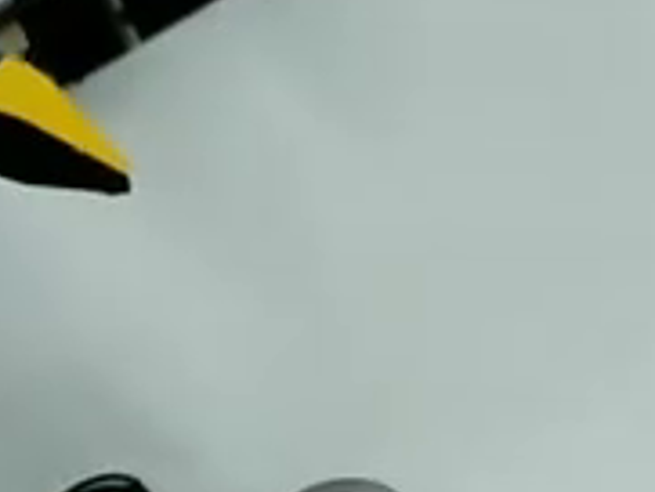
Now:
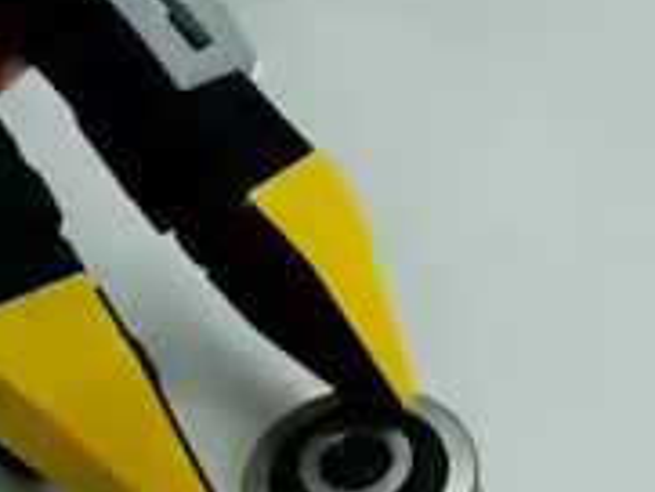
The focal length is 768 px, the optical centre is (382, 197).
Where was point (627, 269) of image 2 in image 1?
[534, 306]
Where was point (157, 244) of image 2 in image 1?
[123, 382]
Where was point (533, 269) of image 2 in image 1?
[450, 328]
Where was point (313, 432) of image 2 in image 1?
out of view
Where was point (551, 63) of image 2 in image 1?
[438, 116]
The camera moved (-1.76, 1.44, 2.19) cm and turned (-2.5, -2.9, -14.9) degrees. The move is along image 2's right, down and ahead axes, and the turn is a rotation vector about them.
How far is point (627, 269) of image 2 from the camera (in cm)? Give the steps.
In image 1: (534, 306)
Lens distortion: too large to triangulate
Depth: about 18.9 cm
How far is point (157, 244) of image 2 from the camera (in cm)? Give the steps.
In image 1: (123, 382)
Lens distortion: too large to triangulate
Depth: about 22.6 cm
